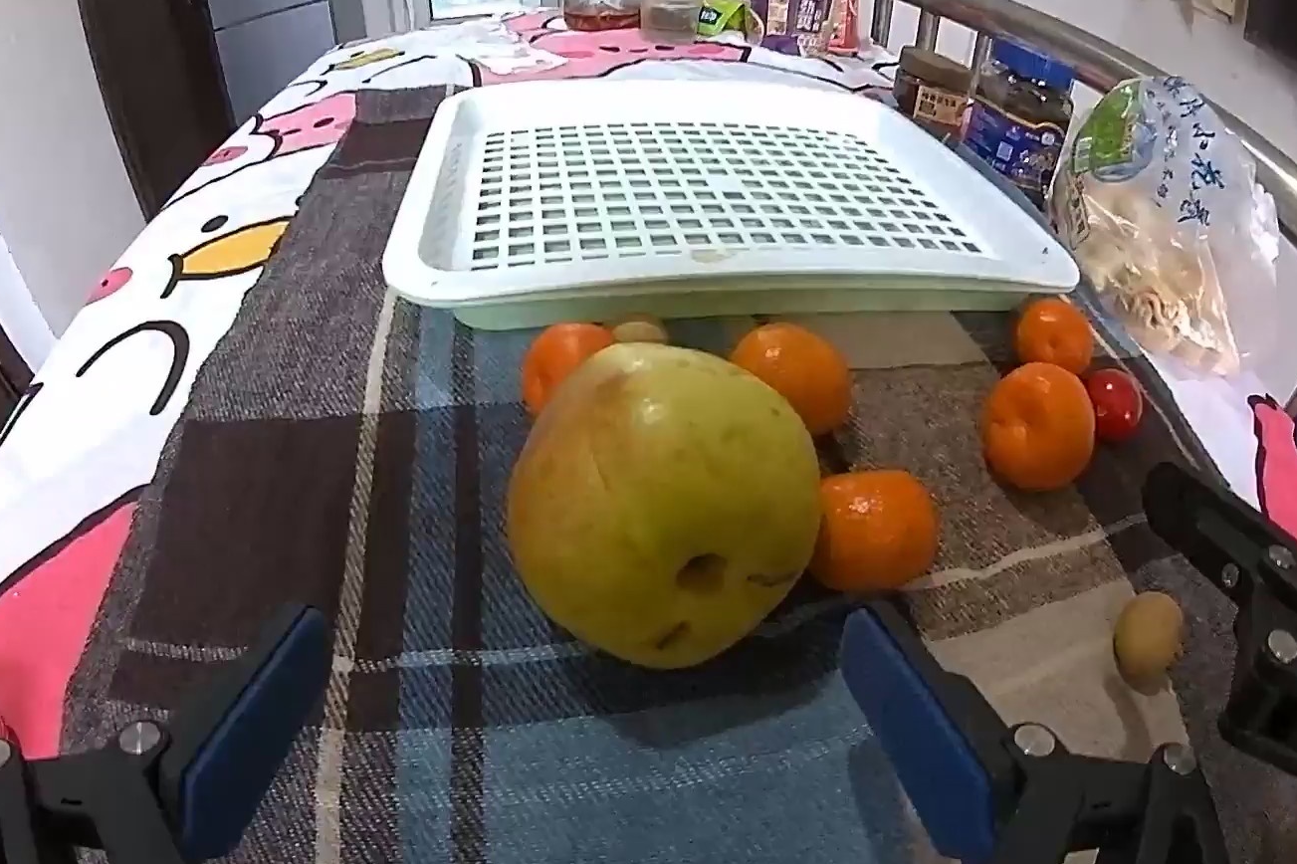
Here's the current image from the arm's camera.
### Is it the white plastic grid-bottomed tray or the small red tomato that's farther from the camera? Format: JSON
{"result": "white plastic grid-bottomed tray"}

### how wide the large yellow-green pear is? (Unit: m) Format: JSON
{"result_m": 0.066}

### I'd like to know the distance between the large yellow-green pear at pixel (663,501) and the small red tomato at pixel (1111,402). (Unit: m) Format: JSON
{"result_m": 0.213}

